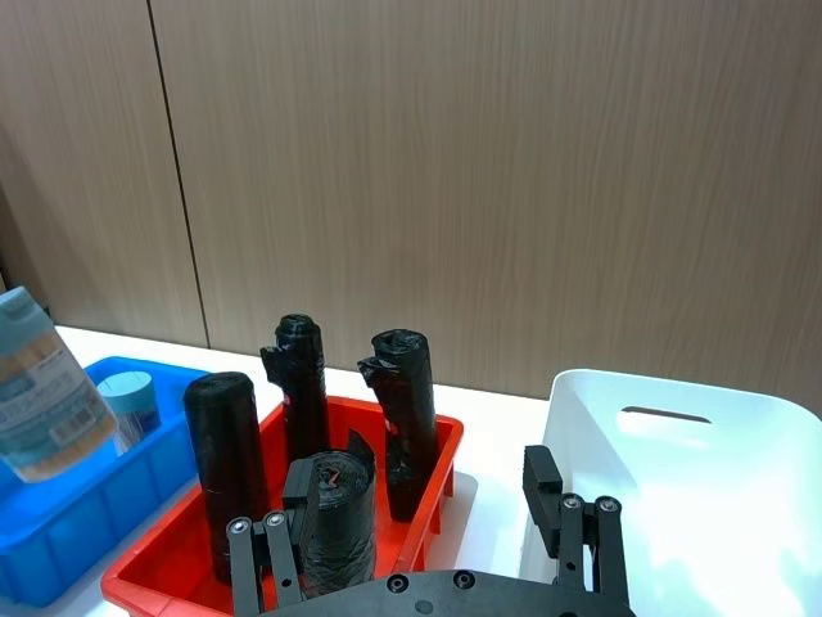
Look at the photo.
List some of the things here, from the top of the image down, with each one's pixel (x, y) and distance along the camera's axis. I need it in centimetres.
1. black plastic bag roll: [294, 363]; 43.3 cm
2. black plastic bag roll: [398, 373]; 38.8 cm
3. bottle with blue cap: [129, 395]; 48.0 cm
4. black plastic bag roll: [220, 408]; 32.5 cm
5. bottle with blue cap: [53, 415]; 22.9 cm
6. white plastic bin: [719, 490]; 43.3 cm
7. blue plastic bin: [53, 531]; 35.4 cm
8. black plastic bag roll: [341, 554]; 24.3 cm
9. red plastic bin: [167, 572]; 34.3 cm

